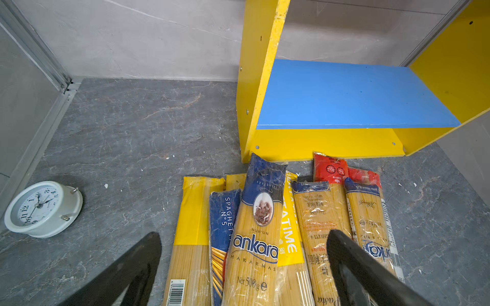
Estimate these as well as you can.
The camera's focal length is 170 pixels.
gripper tip distance to the white clock ... 40.5 cm.
